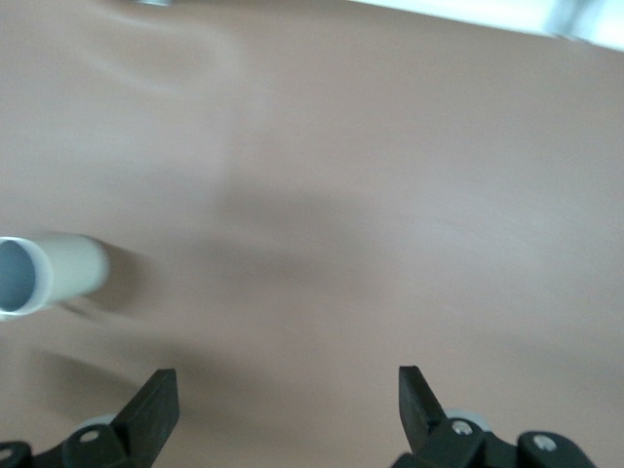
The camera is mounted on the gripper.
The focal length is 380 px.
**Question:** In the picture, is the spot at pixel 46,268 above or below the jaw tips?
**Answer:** Above.

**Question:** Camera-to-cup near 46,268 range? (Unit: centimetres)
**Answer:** 38.7 centimeters.

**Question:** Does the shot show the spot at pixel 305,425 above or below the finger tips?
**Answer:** Below.

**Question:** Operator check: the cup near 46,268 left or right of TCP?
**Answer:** Left.

